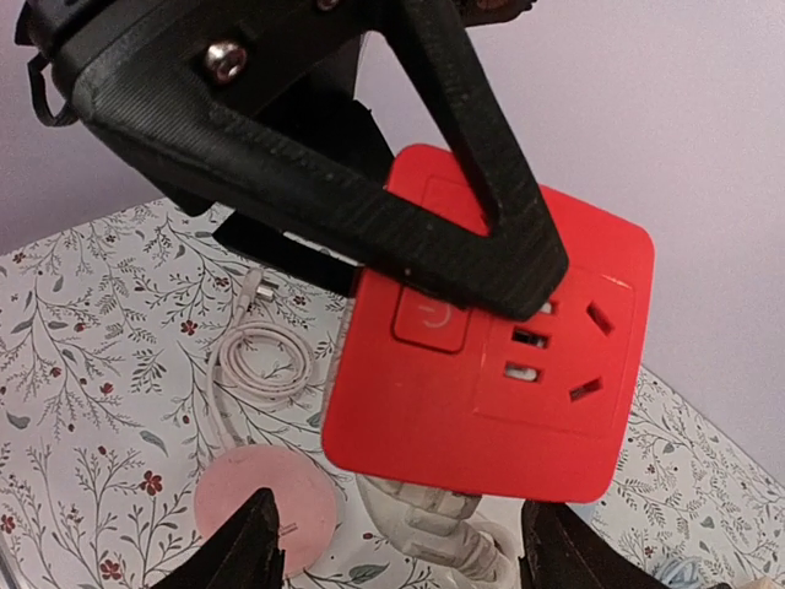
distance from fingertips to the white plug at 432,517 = 1.2 cm
